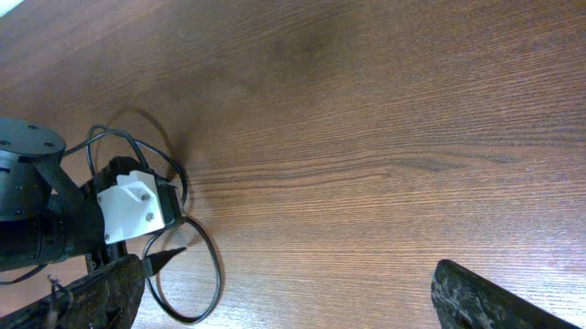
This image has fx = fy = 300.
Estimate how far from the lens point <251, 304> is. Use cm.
approx. 35.4 cm
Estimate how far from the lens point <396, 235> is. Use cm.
approx. 28.4 cm
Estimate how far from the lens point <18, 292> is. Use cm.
approx. 58.3 cm
